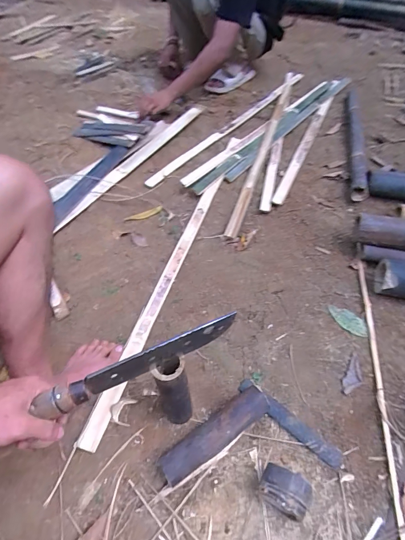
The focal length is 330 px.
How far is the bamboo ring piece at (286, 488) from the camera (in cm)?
53.4
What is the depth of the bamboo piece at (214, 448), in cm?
59.4
